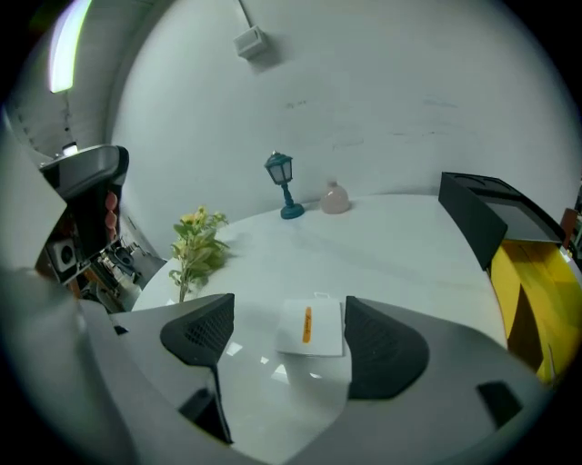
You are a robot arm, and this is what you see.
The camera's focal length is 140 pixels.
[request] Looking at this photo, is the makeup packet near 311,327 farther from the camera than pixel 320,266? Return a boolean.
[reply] false
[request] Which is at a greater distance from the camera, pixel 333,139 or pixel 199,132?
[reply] pixel 199,132
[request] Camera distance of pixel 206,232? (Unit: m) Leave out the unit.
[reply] 0.278
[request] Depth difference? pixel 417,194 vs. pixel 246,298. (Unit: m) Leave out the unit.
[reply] 0.123
